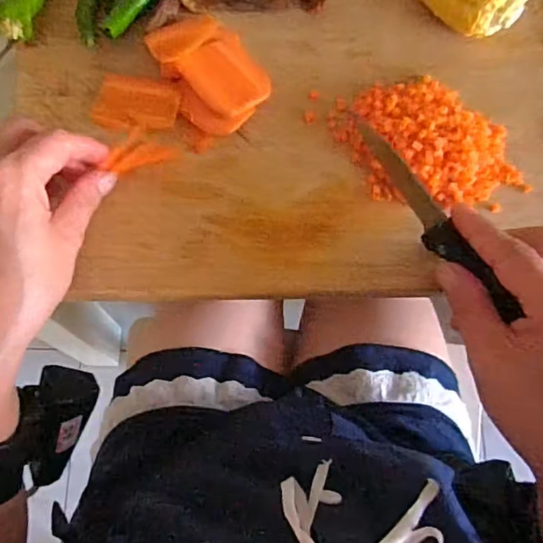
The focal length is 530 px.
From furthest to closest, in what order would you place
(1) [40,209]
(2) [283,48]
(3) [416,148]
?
1. (2) [283,48]
2. (3) [416,148]
3. (1) [40,209]

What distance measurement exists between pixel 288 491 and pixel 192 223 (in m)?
0.154

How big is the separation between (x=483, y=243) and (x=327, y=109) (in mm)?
129

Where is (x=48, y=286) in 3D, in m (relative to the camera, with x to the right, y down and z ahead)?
(-0.108, 0.007, 0.248)

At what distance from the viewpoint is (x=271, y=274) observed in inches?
11.99

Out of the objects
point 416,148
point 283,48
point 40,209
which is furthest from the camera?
point 283,48

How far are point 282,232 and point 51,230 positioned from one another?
0.127 meters

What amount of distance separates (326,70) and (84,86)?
5.95 inches

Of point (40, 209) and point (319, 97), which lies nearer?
point (40, 209)

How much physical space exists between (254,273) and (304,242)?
0.034 meters

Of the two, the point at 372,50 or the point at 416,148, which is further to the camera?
the point at 372,50

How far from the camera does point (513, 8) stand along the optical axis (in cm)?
32.7

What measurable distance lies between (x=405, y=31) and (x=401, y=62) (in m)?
0.023

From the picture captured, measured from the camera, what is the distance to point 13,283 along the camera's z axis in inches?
9.15

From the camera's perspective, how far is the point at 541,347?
0.238 meters

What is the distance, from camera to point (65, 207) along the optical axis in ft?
0.873

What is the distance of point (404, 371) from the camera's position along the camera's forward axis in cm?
51.6

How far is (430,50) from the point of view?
0.354 metres

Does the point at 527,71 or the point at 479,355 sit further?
the point at 527,71

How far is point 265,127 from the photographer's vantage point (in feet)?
1.068

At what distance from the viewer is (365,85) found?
33.3cm

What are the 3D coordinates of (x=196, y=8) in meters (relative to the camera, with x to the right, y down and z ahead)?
(-0.049, -0.168, 0.346)

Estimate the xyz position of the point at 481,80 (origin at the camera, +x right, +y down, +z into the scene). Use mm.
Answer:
(132, -121, 350)
